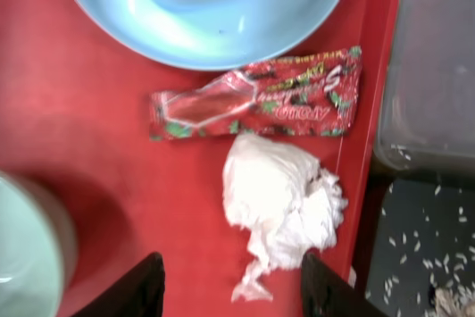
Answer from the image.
[request] Could you tell me how far to the left or right the bowl at [12, 230] is from the fingers, in centimeters? Answer in a sentence.
[reply] Seen from the wrist camera, the bowl at [12, 230] is offset from the fingertips by 14.6 cm left.
[request] In the wrist camera's image, what's the vertical gap between the light blue plate at [202, 35] and the gripper's pointing direction, in centimeters? Answer in a sentence.
[reply] The gripper-frame vertical offset from the gripper line to the light blue plate at [202, 35] comes out to 6.7 cm up.
[request] For alignment with the light blue plate at [202, 35], would you move the gripper left or right? Answer in a sentence.
[reply] The lateral correction needed for the light blue plate at [202, 35] is to the left.
